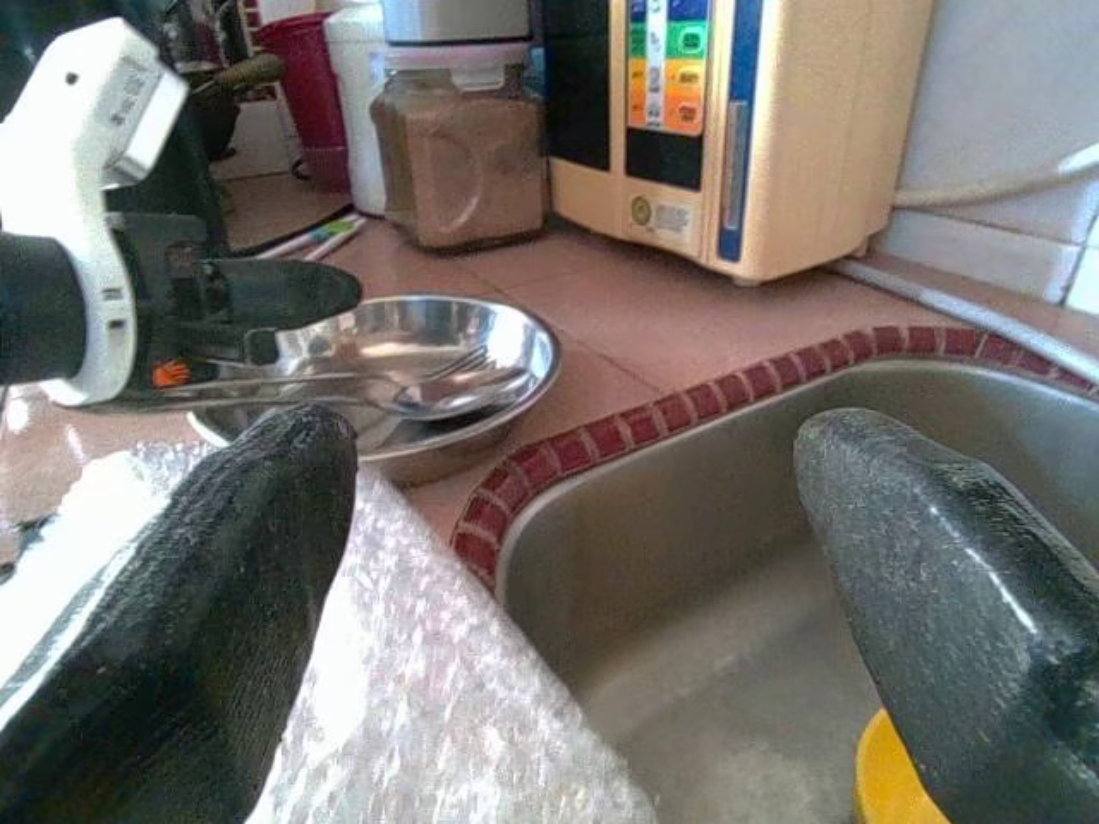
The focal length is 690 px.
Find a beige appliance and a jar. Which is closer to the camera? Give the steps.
Beige appliance: pixel (727, 133), depth ~ 37.5 cm
Jar: pixel (455, 115), depth ~ 47.4 cm
Comparison: 37.5 < 47.4
Closer to the camera: beige appliance
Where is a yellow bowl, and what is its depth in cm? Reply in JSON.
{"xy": [883, 793], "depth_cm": 27.7}
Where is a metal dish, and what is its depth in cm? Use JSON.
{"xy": [409, 333], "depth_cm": 35.5}
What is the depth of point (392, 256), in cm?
53.7
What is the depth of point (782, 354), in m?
0.36
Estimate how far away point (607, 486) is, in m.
0.31
